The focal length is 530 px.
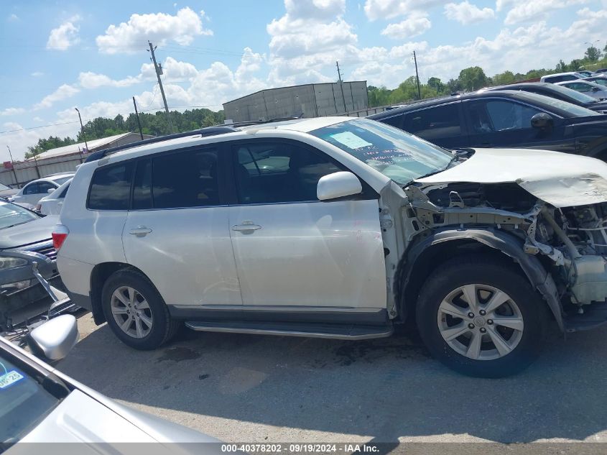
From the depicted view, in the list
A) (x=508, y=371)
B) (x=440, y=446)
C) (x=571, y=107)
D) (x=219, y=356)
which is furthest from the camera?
(x=571, y=107)

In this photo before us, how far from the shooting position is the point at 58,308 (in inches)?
234

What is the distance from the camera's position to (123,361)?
5059 millimetres

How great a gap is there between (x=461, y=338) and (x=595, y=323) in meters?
0.86

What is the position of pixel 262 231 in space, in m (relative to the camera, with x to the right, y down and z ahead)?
(-0.32, 0.03, 4.21)

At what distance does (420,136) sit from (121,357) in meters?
5.14

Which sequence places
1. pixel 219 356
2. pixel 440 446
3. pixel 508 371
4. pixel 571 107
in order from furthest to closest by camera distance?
pixel 571 107, pixel 219 356, pixel 508 371, pixel 440 446

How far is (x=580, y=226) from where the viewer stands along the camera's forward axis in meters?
3.83

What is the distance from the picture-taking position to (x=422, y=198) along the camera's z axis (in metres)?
3.84

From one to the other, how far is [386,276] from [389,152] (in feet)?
4.01

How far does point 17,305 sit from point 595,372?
5.59 m

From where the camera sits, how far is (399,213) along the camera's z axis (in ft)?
12.6

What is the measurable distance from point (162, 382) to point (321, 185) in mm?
2185

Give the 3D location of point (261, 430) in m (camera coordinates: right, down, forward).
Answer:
(-0.28, 1.35, 3.53)

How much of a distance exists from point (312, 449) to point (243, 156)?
7.79ft

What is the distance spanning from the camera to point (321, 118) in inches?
200

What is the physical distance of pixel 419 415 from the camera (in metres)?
3.38

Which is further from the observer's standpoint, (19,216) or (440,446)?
(19,216)

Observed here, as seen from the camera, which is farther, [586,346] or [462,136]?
[462,136]

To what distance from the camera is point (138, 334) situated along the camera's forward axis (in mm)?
5102

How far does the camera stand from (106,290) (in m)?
5.15

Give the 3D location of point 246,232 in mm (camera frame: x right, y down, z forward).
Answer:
(-456, 40, 4281)

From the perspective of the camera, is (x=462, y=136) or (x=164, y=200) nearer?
(x=164, y=200)
